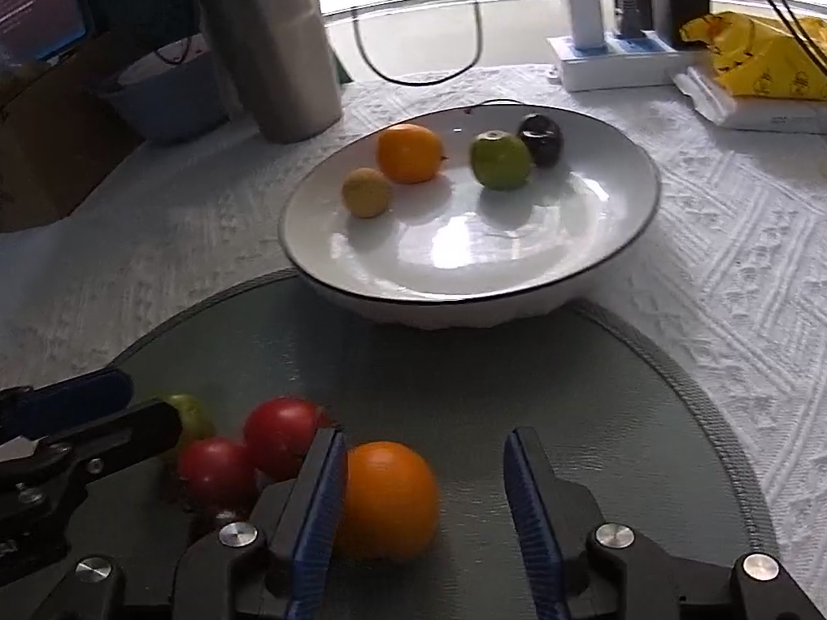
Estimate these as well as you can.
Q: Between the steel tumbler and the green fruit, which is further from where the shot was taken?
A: steel tumbler
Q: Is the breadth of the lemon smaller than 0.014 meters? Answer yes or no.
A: No.
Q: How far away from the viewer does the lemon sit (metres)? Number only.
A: 0.249
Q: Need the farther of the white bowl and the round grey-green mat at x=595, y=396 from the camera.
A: white bowl
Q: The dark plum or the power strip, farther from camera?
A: power strip
